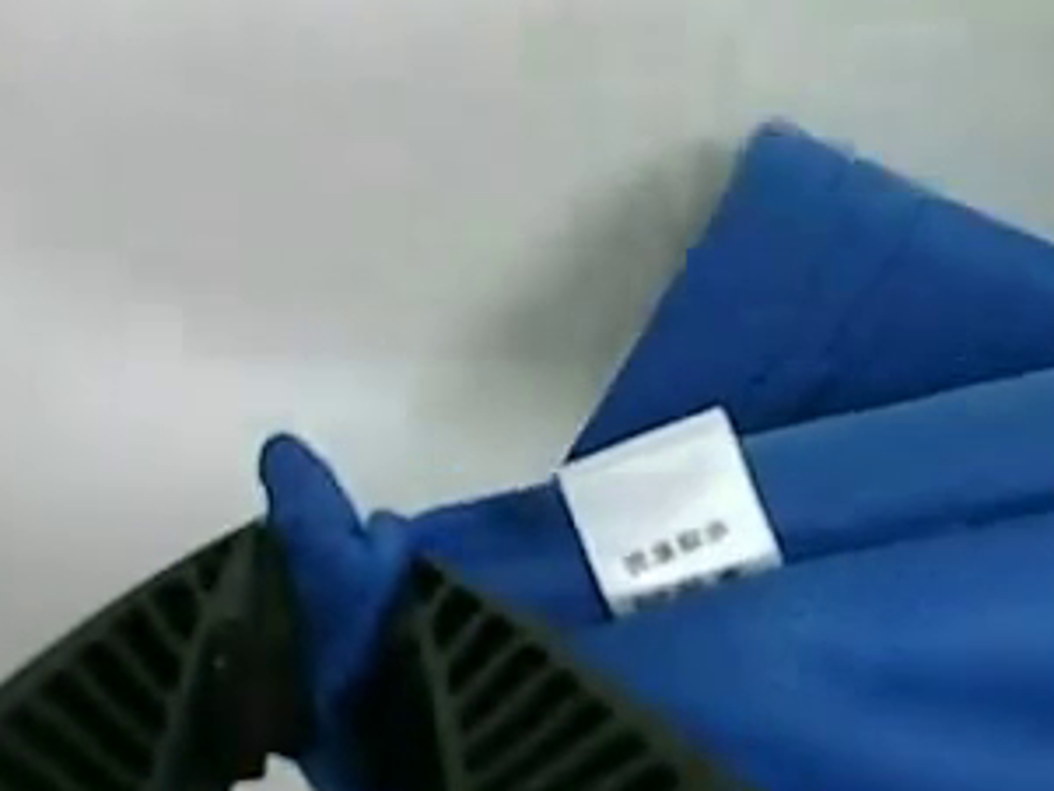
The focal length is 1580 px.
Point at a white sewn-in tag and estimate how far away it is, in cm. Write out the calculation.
Pixel: (670, 512)
Edges: (584, 547), (754, 482)
Span in the image = sqrt((754 - 584)^2 + (547 - 482)^2) = 182 px
Actual span ≈ 1.7 cm
Distance = focal length * actual span / span in the image = 1580 * 1.7 / 182 = 14.8 cm
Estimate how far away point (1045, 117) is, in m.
0.189
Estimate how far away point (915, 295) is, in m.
0.169
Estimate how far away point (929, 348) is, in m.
0.169
